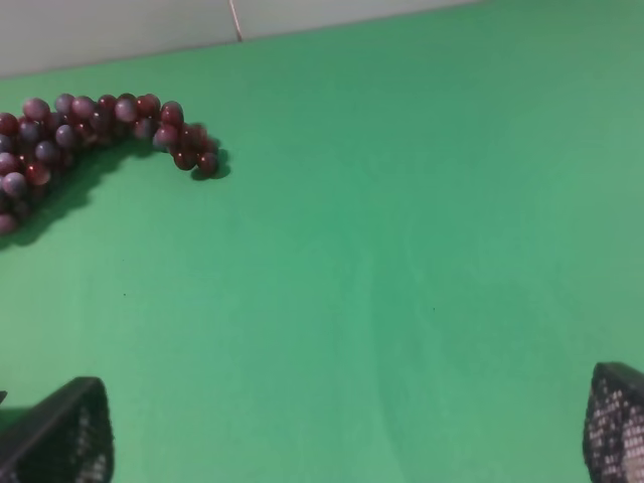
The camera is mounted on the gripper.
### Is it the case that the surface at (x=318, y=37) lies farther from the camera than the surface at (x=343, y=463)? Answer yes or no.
yes

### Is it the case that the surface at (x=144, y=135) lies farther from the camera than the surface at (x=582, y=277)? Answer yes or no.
yes

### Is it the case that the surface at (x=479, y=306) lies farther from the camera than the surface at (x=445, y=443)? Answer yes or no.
yes

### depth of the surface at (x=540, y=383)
approx. 37.3 centimetres

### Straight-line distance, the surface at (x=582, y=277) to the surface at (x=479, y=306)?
approx. 7.3 centimetres

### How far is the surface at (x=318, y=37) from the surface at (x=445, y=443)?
approx. 43.7 centimetres

